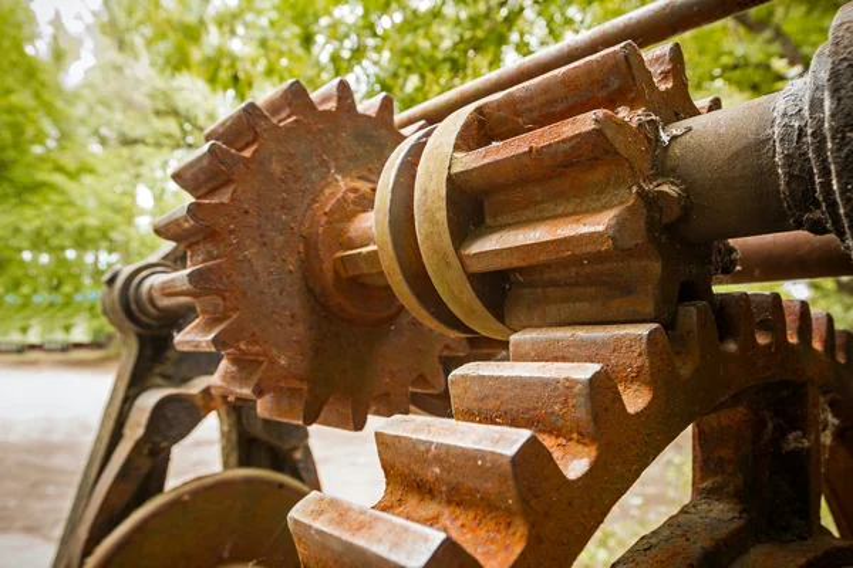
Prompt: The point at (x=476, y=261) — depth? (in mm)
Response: 381 mm

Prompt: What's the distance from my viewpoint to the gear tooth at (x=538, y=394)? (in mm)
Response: 336 mm

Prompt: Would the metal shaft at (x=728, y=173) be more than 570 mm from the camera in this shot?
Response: no

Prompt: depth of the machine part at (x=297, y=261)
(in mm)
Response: 535 mm

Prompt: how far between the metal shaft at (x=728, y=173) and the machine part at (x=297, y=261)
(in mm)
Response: 280 mm

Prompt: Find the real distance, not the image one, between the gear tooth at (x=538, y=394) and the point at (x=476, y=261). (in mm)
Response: 74 mm

